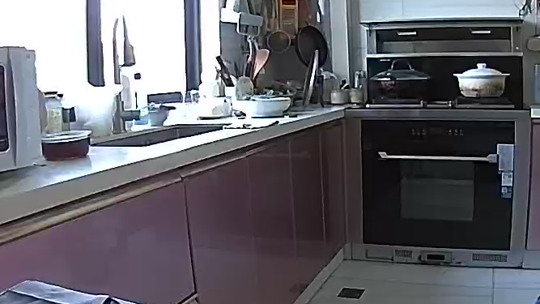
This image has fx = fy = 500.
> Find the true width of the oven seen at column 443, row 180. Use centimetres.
83.4
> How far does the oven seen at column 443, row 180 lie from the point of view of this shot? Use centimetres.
240.6
